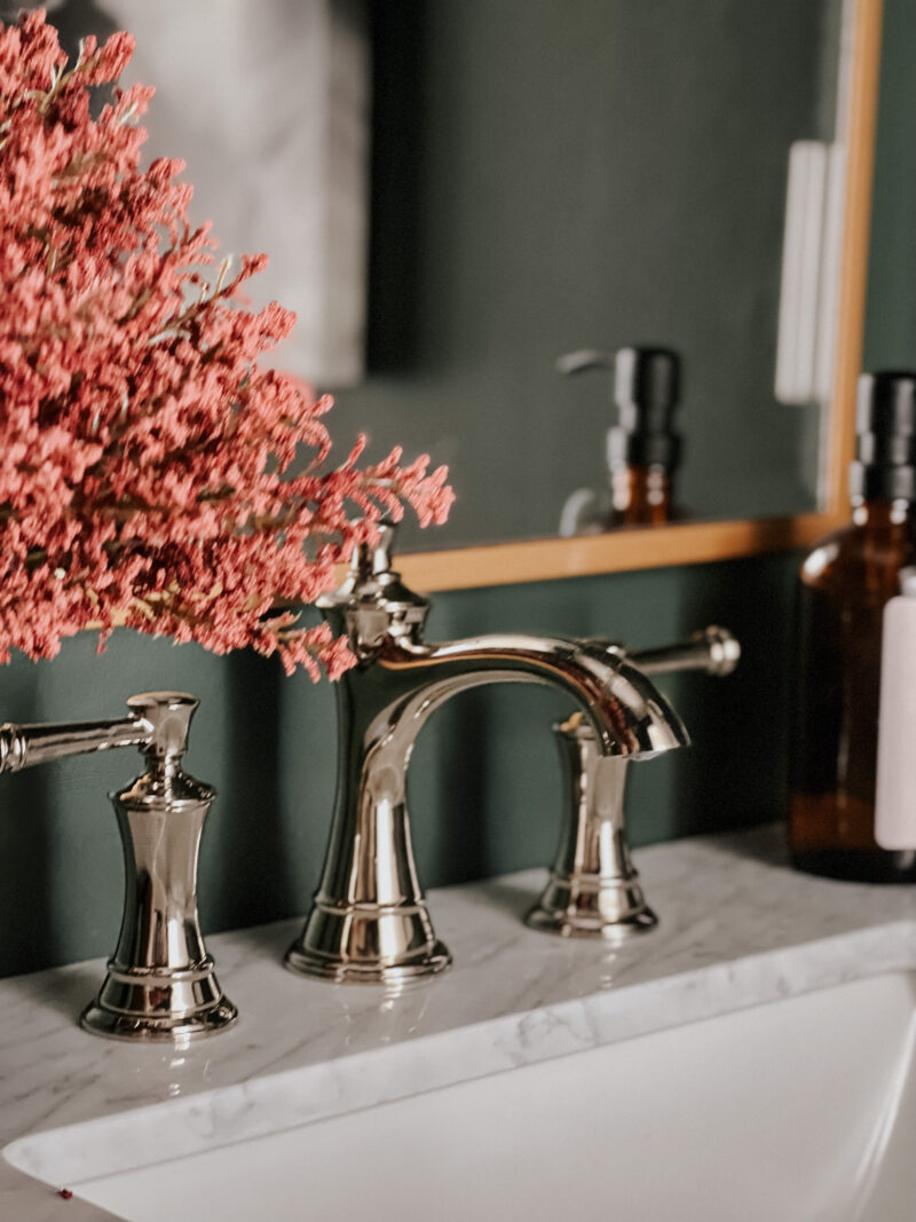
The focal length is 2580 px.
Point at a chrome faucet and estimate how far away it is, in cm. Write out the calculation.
Pixel: (385, 739)
Opposite edges: (305, 972), (502, 636)
Apparent size = √((502 − 305)² + (972 − 636)²) = 389 px
True size ≈ 13.0 cm
Distance from the camera = focal length × true size / apparent size = 2580 × 13.0 / 389 = 86.2 cm
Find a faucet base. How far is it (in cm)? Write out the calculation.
Pixel: (368, 970)
Opposite edges: (287, 967), (450, 966)
Apparent size = √((450 − 287)² + (967 − 966)²) = 163 px
True size ≈ 5.4 cm
Distance from the camera = focal length × true size / apparent size = 2580 × 5.4 / 163 = 85.5 cm
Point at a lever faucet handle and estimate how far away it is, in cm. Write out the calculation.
Pixel: (162, 895)
Opposite edges: (159, 1039), (164, 692)
Apparent size = √((164 − 159)² + (1039 − 692)²) = 347 px
True size ≈ 10.9 cm
Distance from the camera = focal length × true size / apparent size = 2580 × 10.9 / 347 = 81.0 cm
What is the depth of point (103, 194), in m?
0.704
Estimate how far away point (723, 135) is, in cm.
99.9
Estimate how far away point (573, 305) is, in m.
0.958
